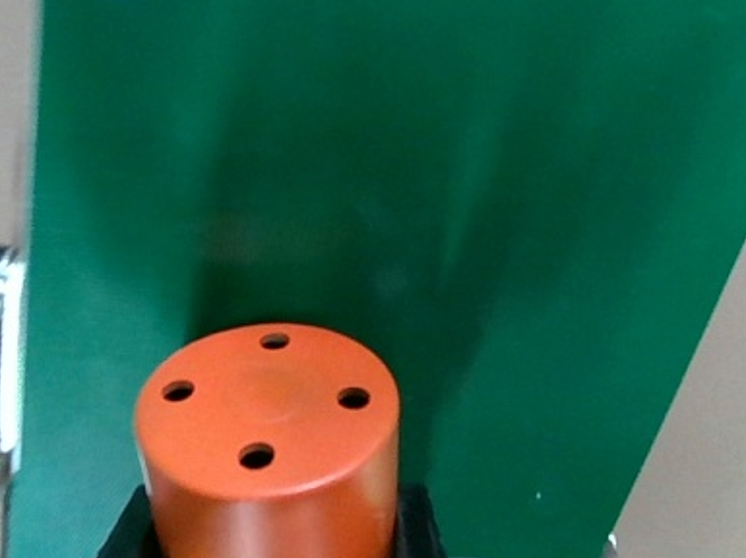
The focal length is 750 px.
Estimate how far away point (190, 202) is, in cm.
14.9
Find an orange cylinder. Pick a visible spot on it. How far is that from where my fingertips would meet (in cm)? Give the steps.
Where the fingertips would meet: pixel (282, 524), depth: about 16.4 cm
Orange cylinder: pixel (266, 425), depth: about 12.6 cm
Forward = object depth - fingertip depth = 12.6 - 16.4 = -3.8 cm
Right of the fingertips: about 0.0 cm
Down from the fingertips: about -3.1 cm
Distance = sqrt(forward^2 + right^2 + down^2) = sqrt((-3.8)^2 + 0.0^2 + (-3.1)^2) = 4.9 cm
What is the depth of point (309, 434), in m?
0.124
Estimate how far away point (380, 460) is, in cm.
12.2
